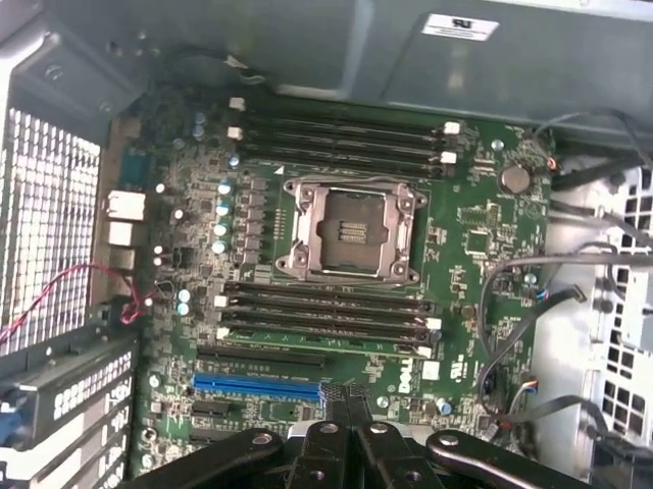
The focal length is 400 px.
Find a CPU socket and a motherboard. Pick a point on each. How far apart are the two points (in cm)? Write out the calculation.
CPU socket: at (352, 229), depth ≈ 29.2 cm
Motherboard: at (328, 236), depth ≈ 29.1 cm
Gap in the image plane ≈ 1.9 cm
Depth gap = 29.2 − 29.1 = 0.1 cm
Total distance = √(gap in the image plane² + depth gap²) = √(1.9² + 0.1²) = 1.9 cm
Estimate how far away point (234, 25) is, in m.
0.209
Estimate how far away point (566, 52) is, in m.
0.197
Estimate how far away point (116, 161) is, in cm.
26.8
